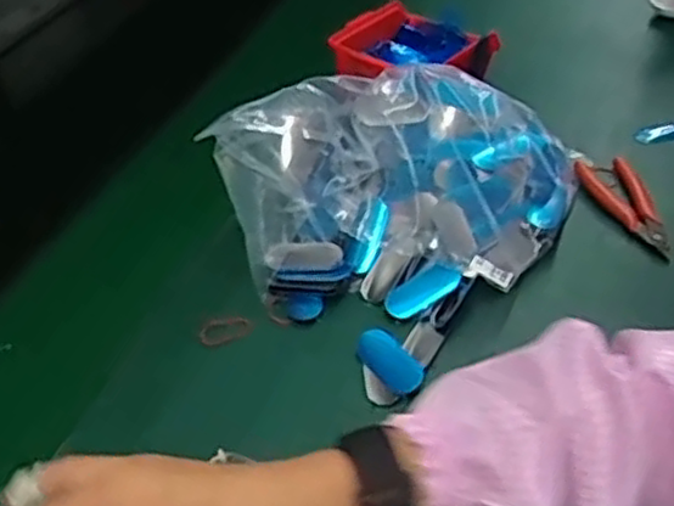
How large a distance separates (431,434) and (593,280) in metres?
0.293

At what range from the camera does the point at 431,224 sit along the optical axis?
0.629 m

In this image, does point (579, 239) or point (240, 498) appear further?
point (579, 239)

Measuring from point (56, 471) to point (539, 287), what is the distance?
0.358 m

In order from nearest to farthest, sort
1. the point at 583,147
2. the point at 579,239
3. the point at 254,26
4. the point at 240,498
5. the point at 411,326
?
the point at 240,498 < the point at 411,326 < the point at 579,239 < the point at 583,147 < the point at 254,26

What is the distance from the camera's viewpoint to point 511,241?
62.3 centimetres

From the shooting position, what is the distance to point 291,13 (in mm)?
1565

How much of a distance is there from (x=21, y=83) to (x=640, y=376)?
1.589 m

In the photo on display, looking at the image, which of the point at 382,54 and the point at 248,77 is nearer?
the point at 382,54

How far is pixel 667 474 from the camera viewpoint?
381mm

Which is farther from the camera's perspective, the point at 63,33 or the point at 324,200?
the point at 63,33

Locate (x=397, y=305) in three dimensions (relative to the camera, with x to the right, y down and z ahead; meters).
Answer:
(0.044, 0.038, 0.615)

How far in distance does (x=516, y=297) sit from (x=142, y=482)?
32.0 centimetres

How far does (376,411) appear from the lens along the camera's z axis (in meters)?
0.544

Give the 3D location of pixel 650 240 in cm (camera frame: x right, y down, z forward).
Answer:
(24.3, -1.0, 63.8)

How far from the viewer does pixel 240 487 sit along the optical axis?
377 millimetres

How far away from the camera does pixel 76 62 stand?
5.670 ft

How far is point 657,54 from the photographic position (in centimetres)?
88.8

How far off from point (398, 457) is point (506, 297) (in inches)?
9.54

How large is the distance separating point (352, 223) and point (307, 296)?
0.063 m

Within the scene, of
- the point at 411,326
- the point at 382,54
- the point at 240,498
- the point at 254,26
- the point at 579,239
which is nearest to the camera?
the point at 240,498

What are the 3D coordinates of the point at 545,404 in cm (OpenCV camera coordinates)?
(9.8, 7.1, 39.6)

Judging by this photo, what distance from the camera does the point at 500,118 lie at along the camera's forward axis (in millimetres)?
653
